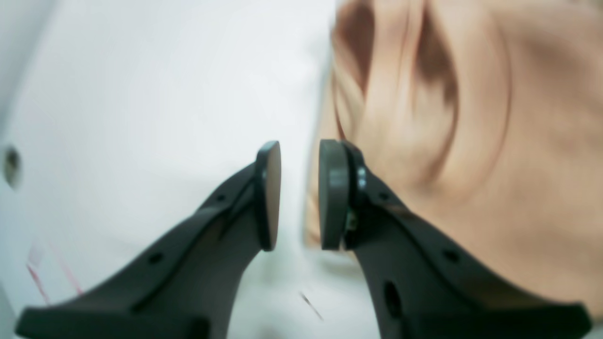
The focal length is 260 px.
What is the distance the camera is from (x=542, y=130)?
0.497 feet

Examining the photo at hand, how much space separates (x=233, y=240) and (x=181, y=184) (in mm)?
195

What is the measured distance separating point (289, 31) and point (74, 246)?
36.2 centimetres

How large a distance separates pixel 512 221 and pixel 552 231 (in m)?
0.020

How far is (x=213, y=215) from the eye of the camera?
7.5 cm

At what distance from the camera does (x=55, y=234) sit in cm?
33.3

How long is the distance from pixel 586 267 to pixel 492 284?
0.518ft

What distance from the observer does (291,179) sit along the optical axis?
0.210 meters

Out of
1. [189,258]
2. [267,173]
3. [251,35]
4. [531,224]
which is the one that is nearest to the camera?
[189,258]

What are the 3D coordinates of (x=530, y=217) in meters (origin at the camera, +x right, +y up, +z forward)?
(0.137, -0.028, 0.155)

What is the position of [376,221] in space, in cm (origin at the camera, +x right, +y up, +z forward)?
(2.2, -1.6, 8.0)

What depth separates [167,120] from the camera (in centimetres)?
25.7

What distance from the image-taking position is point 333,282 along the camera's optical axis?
0.200 metres

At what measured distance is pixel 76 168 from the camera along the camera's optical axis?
1.037 feet

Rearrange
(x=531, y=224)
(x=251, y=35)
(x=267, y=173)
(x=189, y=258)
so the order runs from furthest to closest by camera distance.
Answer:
(x=251, y=35)
(x=531, y=224)
(x=267, y=173)
(x=189, y=258)

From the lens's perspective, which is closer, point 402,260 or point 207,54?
point 402,260

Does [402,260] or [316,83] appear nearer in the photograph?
[402,260]

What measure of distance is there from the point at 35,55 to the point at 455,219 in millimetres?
555

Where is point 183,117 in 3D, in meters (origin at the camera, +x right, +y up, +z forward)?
(-0.120, 0.054, 0.249)

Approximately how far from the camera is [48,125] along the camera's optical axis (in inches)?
13.35

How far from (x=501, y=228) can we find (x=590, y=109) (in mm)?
83

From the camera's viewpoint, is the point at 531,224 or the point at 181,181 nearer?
the point at 531,224

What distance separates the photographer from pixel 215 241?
7.2 cm
